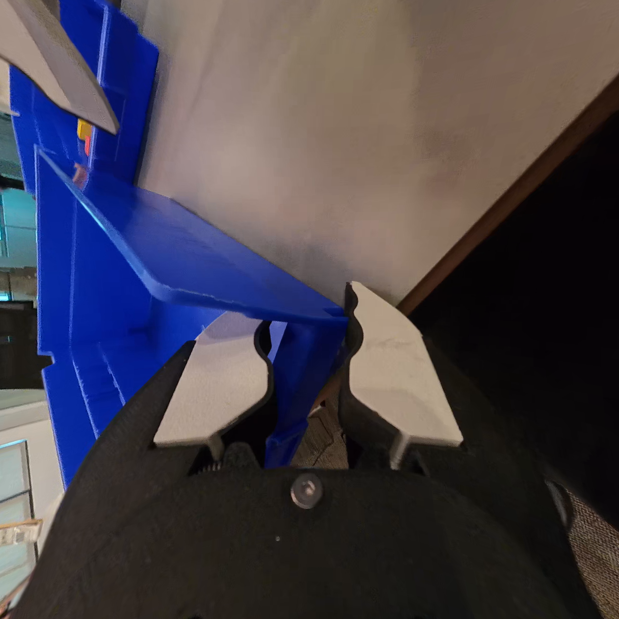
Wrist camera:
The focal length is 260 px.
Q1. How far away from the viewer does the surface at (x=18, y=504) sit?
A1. approx. 3230 millimetres

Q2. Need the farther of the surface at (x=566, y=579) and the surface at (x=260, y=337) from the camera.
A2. the surface at (x=260, y=337)

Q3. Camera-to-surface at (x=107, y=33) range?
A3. approx. 250 millimetres

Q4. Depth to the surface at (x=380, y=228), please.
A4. approx. 133 millimetres

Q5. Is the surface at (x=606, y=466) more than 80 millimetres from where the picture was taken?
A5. yes

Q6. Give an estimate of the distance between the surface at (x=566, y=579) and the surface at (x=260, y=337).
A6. approx. 87 millimetres

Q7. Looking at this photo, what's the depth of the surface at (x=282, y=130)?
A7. approx. 174 millimetres

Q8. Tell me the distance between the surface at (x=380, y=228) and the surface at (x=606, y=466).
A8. approx. 202 millimetres

